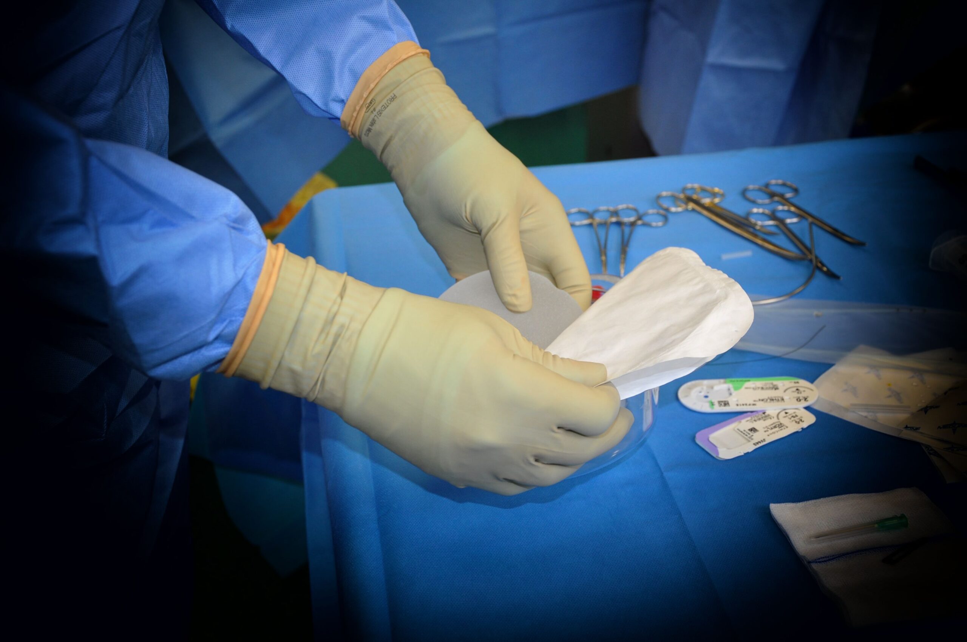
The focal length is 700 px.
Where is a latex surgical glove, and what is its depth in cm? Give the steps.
Location: (425, 377)
Endpoints: (249, 310), (611, 447)
Span in pixels = sqrt((611 - 249)^2 + (447 - 310)^2) = 387 px
Real span: about 22.0 cm
Distance from the camera = focal length * real span / span in pixels = 700 * 22.0 / 387 = 39.8 cm
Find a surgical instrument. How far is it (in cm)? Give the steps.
Location: (722, 221)
Endpoints: (660, 192), (807, 259)
Span in pixels = sqrt((807 - 660)^2 + (259 - 192)^2) = 162 px
Real span: about 15.4 cm
Distance from the camera = focal length * real span / span in pixels = 700 * 15.4 / 162 = 66.5 cm
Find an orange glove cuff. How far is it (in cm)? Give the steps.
Location: (254, 308)
Endpoints: (227, 376), (281, 244)
Span in pixels = sqrt((281 - 227)^2 + (376 - 244)^2) = 143 px
Real span: about 7.9 cm
Distance from the camera = focal length * real span / span in pixels = 700 * 7.9 / 143 = 38.7 cm
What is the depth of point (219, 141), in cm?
91.3
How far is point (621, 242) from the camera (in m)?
0.654
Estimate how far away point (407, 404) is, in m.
0.401
